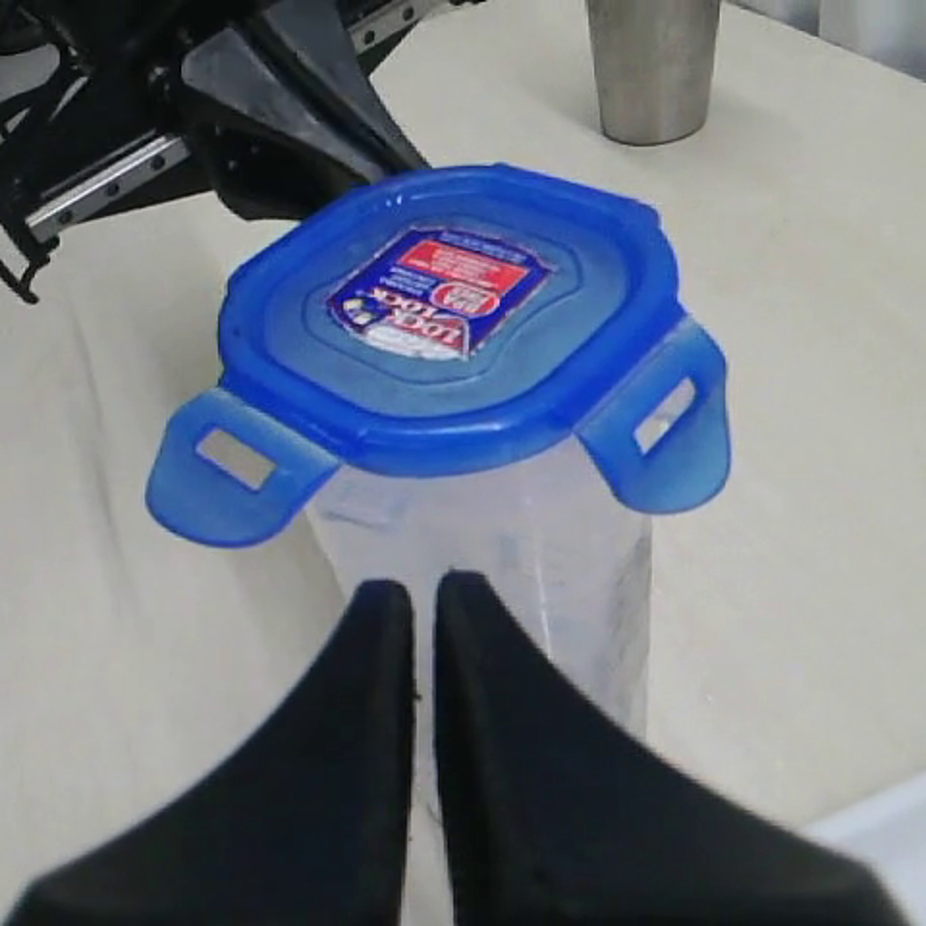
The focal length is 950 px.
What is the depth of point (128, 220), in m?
0.630
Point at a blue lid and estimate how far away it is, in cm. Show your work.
Position in the image: (456, 319)
Edge pixels: (224, 366), (699, 329)
Size in the image = sqrt((699 - 224)^2 + (366 - 329)^2) = 476 px
True size: about 8.6 cm
Depth = focal length * true size / size in the image = 950 * 8.6 / 476 = 17.2 cm
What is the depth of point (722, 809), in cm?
6.5
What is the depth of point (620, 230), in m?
0.189
